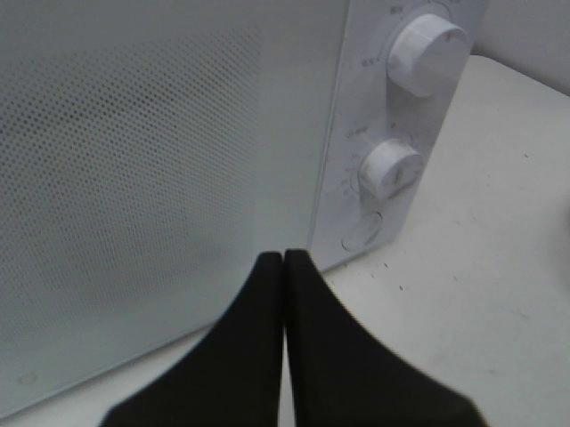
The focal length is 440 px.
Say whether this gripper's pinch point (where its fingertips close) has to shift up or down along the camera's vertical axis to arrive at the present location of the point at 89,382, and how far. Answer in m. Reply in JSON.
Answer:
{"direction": "down", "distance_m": 0.079}

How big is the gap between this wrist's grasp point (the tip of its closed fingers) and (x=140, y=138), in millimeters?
94

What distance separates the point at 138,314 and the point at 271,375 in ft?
0.59

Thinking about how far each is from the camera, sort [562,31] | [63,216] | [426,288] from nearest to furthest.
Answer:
[63,216]
[426,288]
[562,31]

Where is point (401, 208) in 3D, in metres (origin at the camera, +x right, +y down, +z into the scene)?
(0.092, 0.011, 0.345)

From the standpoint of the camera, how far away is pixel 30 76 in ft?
0.46

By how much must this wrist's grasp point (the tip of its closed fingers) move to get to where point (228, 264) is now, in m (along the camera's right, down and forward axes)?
(-0.031, 0.009, 0.131)

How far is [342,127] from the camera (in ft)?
0.80

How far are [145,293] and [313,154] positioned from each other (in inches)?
4.52

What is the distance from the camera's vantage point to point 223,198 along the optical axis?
217 mm

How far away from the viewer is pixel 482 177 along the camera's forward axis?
47.9 centimetres

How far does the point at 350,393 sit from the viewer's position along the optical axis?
6.0 centimetres

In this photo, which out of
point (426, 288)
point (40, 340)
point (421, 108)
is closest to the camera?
point (40, 340)

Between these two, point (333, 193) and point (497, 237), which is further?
point (497, 237)

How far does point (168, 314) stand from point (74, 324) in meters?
0.05

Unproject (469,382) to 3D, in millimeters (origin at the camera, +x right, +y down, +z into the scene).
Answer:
(124, 126, 295)

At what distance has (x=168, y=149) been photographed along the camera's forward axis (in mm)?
183

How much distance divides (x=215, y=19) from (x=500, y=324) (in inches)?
11.85

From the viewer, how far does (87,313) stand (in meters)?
0.21

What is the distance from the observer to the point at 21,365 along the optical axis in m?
0.21

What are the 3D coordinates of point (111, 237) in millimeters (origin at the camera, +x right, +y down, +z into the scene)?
(-75, 19, 192)

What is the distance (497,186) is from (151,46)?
0.41 m

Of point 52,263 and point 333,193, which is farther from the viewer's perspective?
point 333,193

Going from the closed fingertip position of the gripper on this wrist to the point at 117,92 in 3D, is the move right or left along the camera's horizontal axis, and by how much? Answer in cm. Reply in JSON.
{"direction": "left", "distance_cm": 6.0}

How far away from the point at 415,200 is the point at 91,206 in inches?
13.25

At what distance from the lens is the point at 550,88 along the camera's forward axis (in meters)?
0.66
